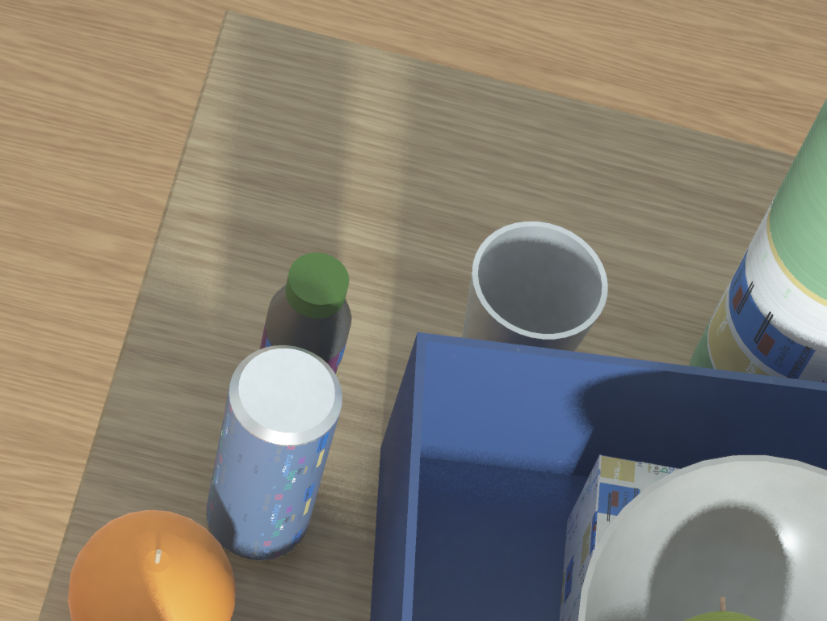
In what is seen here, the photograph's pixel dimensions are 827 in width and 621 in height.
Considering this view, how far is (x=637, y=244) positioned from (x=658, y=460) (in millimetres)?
157

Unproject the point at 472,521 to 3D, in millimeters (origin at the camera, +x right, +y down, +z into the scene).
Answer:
(31, 109, 1202)

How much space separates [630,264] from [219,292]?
0.768ft

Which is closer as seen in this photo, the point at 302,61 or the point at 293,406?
the point at 293,406

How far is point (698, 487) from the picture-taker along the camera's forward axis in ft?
3.56

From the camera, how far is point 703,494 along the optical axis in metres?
1.09

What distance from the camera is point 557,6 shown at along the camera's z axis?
2.42 metres

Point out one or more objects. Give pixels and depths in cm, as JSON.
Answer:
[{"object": "can", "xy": [272, 451], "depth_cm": 107.0}]

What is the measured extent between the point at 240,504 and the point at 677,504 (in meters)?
0.21

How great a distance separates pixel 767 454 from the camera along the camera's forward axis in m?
1.20

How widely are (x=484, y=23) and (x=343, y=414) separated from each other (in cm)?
122.0

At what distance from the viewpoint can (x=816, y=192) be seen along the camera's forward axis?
1084 millimetres

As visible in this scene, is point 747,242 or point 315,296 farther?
point 747,242

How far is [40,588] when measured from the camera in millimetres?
1987

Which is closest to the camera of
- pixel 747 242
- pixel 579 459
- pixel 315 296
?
pixel 315 296

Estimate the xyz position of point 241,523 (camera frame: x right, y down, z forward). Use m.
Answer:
(-0.084, 0.105, 1.138)

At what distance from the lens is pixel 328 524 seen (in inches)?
46.88

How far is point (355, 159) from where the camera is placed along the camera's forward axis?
4.306ft
